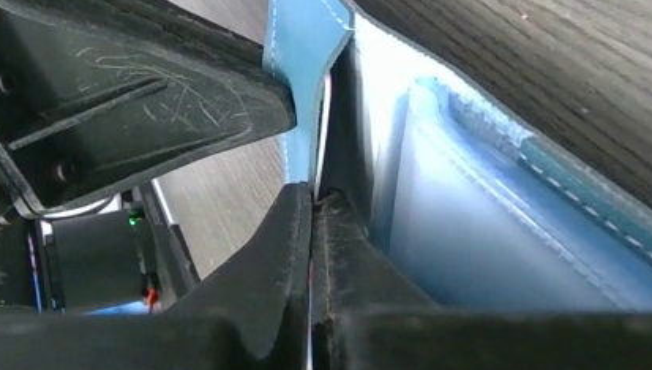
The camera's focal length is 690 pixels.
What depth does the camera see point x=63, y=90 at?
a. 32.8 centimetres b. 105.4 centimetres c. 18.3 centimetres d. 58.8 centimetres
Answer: c.
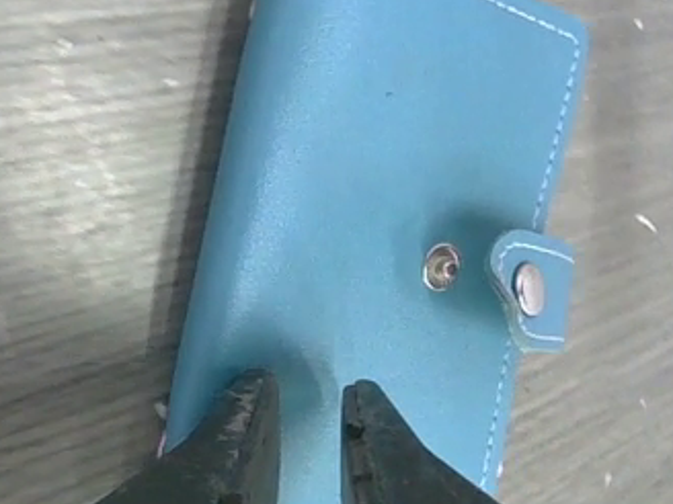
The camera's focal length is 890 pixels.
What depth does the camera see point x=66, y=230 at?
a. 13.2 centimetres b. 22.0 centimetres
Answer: a.
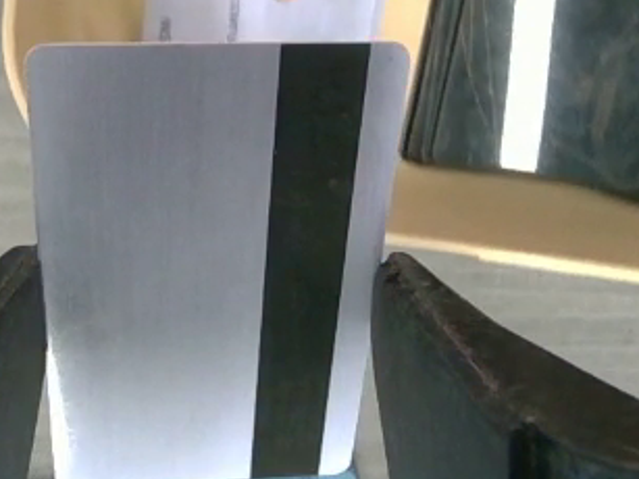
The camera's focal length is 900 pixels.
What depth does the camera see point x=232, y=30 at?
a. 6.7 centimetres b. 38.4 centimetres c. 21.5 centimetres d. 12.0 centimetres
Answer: c.
